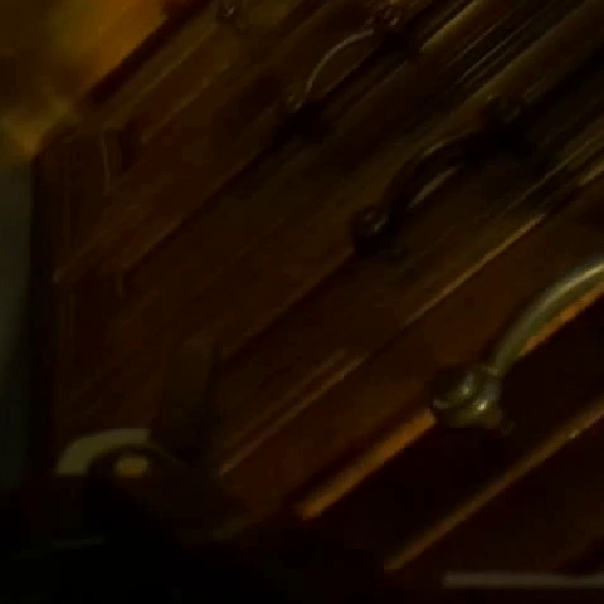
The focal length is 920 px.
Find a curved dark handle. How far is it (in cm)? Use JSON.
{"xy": [492, 140], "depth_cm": 42.3}
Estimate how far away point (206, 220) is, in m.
0.583
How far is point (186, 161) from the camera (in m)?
0.665
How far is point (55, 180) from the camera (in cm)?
85.6
